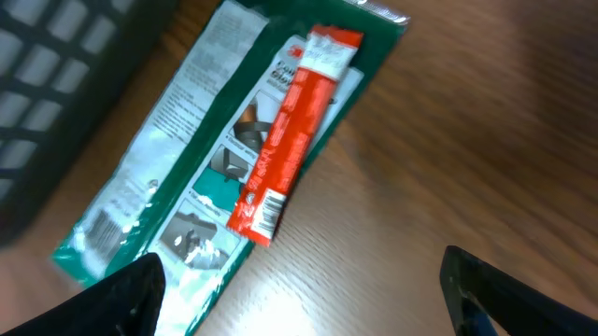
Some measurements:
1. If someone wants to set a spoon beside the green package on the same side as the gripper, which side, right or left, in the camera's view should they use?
right
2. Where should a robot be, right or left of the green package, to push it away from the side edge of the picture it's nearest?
left
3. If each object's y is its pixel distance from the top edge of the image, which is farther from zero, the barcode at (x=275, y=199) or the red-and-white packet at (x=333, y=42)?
the barcode
